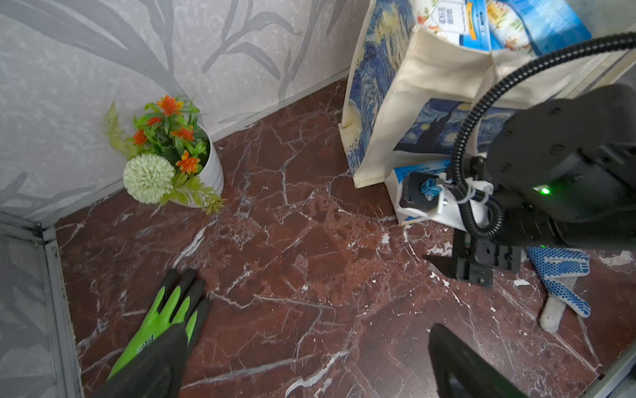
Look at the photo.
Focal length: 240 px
Tell me the distance from the viewpoint to pixel (93, 50). Tell me briefly.
It's 13.2in away.
How much larger is the depth of pixel (42, 393) than that of pixel (547, 104)? Tell me briefly.
Pixel (42, 393) is farther by 8.4in.
How far is pixel (386, 279) from me, looking through this camera? Tell me briefly.
That's 16.9in.
Is pixel (109, 161) located more distant from the camera compared to pixel (177, 42)?
yes
What's the spatial distance between pixel (93, 50) and pixel (386, 279)? Tell me briefly.
The distance is about 22.2in.
